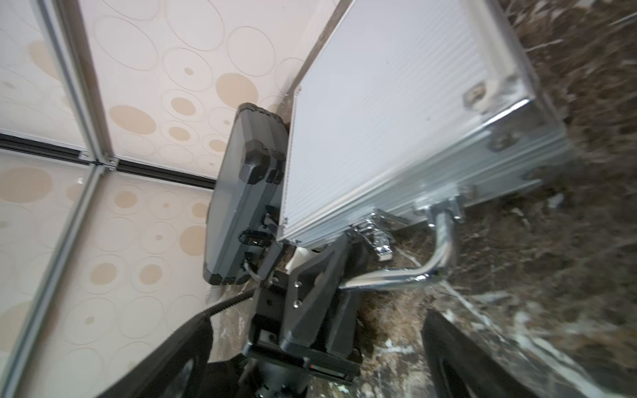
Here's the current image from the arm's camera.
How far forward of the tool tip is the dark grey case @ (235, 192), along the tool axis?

Roughly 26.6 centimetres

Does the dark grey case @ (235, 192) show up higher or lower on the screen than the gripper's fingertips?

Higher

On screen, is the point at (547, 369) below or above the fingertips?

Below

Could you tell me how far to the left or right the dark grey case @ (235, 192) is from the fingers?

Left 13.7 centimetres

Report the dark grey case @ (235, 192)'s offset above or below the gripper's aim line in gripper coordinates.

Down 6.8 centimetres

